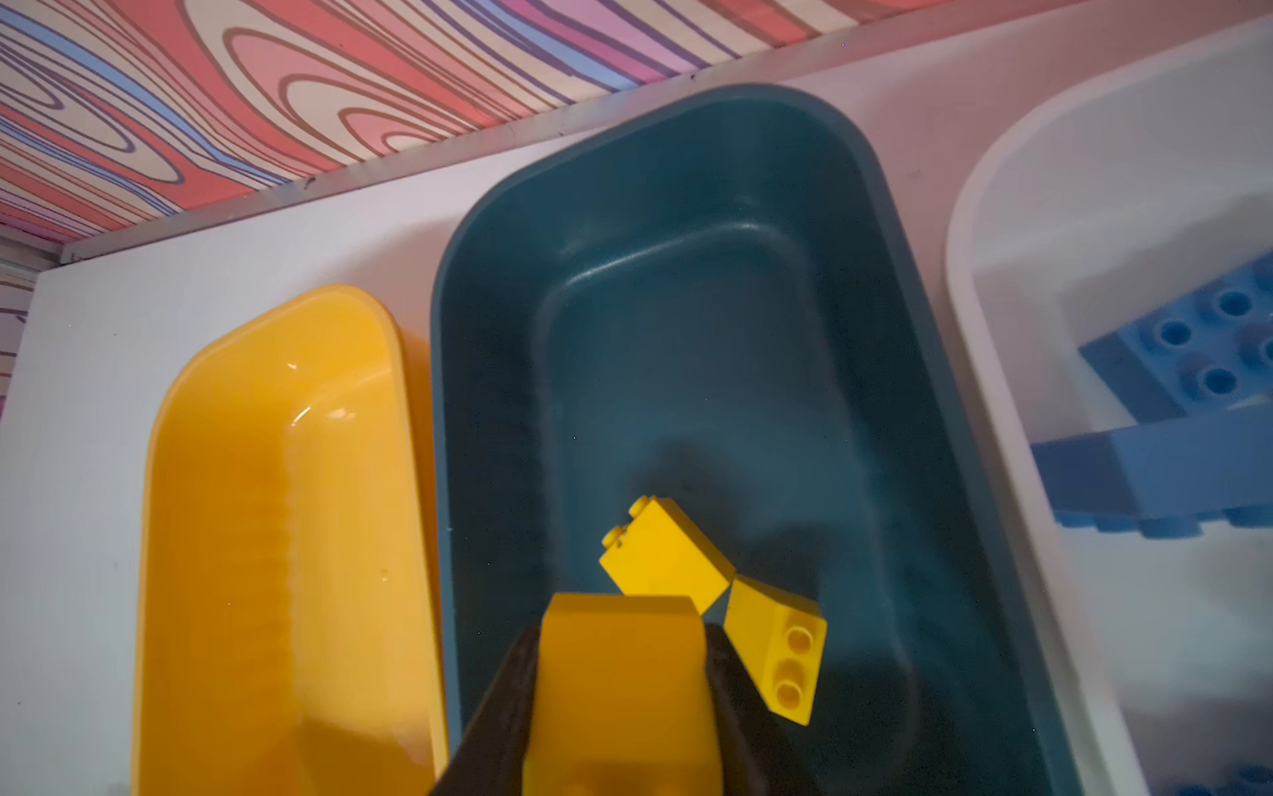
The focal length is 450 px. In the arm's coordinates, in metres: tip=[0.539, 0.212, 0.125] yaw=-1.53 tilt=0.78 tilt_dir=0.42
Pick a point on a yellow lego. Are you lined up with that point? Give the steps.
Yellow lego: pixel (620, 695)
Spot straight below the gripper: (605, 651)
Error right in the image ≈ 0.010 m
Error up in the image ≈ -0.001 m
Image right, in the arm's axes = (cos(yaw), sin(yaw)) = (cos(-1.53), sin(-1.53)) = (0.041, -0.999)
Image up, in the arm's axes = (-sin(yaw), cos(yaw)) = (0.999, 0.041)
Move = error right * image right + error up * image up = 0.010 * (0.041, -0.999) + (-0.001) * (0.999, 0.041) = (-0.001, -0.010) m
Goal = tip + move = (0.539, 0.212) + (-0.001, -0.010) = (0.538, 0.202) m
Distance to move = sqrt((-0.001)^2 + (-0.010)^2) = 0.010 m
Lined up (within 0.02 m)? 0.010 < 0.02, so yes
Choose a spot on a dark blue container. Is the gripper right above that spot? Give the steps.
Dark blue container: pixel (688, 310)
Spot straight below the gripper: (605, 651)
Error right in the image ≈ 0.006 m
Error up in the image ≈ 0.113 m
Image right, in the arm's axes = (cos(yaw), sin(yaw)) = (cos(-1.53), sin(-1.53)) = (0.041, -0.999)
Image up, in the arm's axes = (-sin(yaw), cos(yaw)) = (0.999, 0.041)
Move = error right * image right + error up * image up = 0.006 * (0.041, -0.999) + 0.113 * (0.999, 0.041) = (0.113, -0.001) m
Goal = tip + move = (0.539, 0.212) + (0.113, -0.001) = (0.652, 0.211) m
Distance to move = sqrt(0.113^2 + (-0.001)^2) = 0.113 m
Lined up (within 0.02 m)? 0.113 >= 0.02, so no
